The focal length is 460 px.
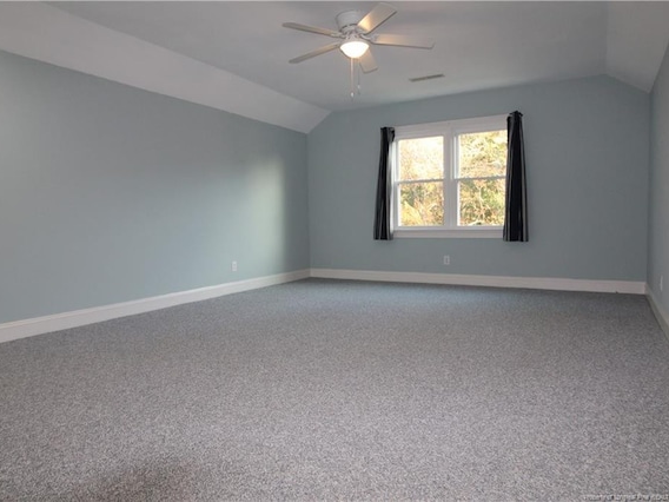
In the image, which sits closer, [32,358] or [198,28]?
[32,358]

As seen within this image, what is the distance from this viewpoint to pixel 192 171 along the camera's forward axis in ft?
17.2

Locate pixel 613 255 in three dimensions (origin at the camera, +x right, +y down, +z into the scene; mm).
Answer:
(3189, 47, 5278)

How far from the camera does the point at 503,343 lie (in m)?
3.16

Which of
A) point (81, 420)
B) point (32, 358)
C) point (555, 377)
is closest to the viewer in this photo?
point (81, 420)

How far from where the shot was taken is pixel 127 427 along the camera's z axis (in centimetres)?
193

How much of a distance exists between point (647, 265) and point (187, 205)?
5.14 metres

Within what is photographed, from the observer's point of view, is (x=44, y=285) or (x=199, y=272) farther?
(x=199, y=272)

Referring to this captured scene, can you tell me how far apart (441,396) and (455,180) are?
14.5ft

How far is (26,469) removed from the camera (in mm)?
1604

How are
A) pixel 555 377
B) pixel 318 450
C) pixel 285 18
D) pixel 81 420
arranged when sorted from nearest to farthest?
pixel 318 450 < pixel 81 420 < pixel 555 377 < pixel 285 18

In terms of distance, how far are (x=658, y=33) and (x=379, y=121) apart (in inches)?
144

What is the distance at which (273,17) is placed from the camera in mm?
3616

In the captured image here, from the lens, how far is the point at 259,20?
3.68 m

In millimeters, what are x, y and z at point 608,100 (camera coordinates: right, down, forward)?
(3094, -1697, 5207)

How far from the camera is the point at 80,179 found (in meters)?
4.09

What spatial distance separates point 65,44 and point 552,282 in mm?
5596

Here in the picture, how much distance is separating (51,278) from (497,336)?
363cm

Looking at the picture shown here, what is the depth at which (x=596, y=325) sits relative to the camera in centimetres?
364

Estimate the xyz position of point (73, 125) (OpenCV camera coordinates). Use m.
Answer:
(-2.29, -1.10, 4.03)

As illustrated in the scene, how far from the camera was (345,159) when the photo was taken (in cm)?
693

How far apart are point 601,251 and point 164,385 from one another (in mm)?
4979

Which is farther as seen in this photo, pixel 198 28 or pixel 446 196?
pixel 446 196
